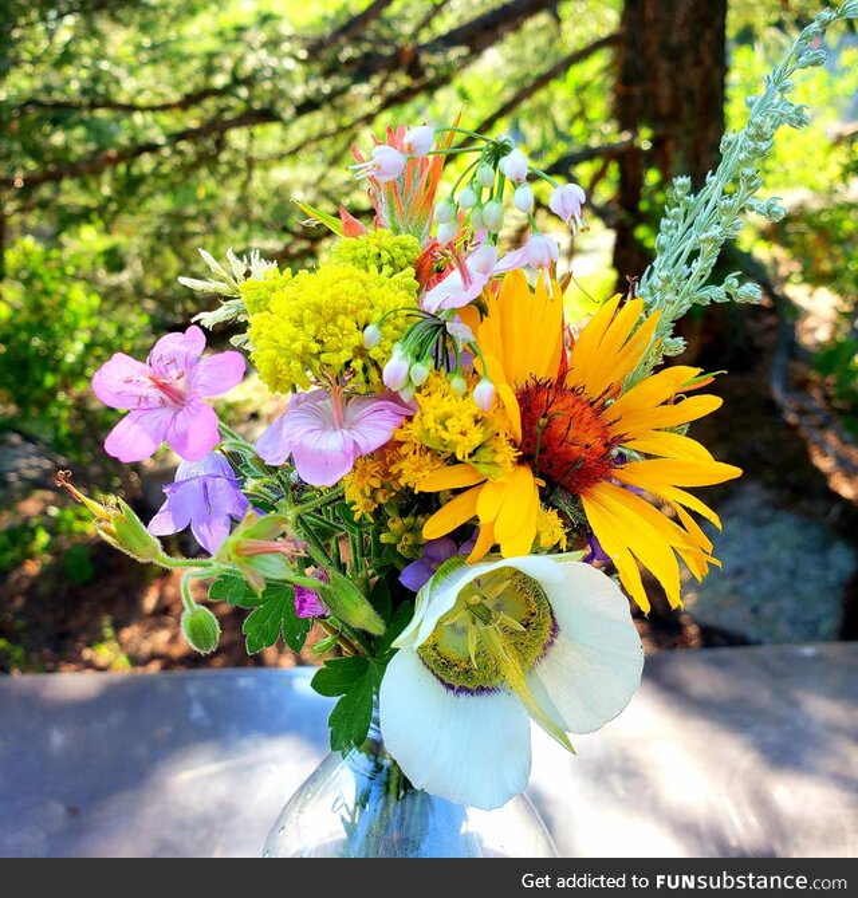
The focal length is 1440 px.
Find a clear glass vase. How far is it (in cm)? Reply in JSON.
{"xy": [394, 815], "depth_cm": 35.2}
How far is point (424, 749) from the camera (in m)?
0.30
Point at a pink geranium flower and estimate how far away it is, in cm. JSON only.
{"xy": [330, 433], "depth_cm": 28.9}
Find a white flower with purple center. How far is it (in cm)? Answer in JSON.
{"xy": [503, 670], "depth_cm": 31.0}
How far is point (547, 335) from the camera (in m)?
0.30
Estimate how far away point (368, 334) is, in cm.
28.2
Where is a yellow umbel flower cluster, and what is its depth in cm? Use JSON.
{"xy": [330, 326], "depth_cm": 28.2}
